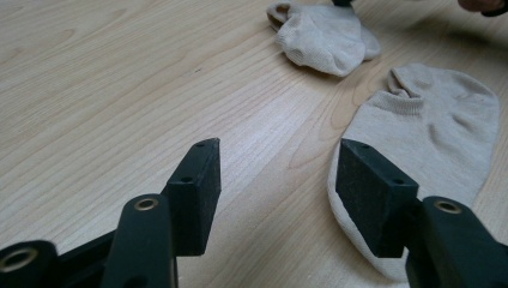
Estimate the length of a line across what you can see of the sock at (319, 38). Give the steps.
Physical span ≈ 9.3 cm
Endpoints: (277, 35), (378, 44)
Apparent span = √((378 - 277)² + (44 - 35)²) = 101 px
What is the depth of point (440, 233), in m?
0.056
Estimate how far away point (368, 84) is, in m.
0.207
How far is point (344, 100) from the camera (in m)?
0.196
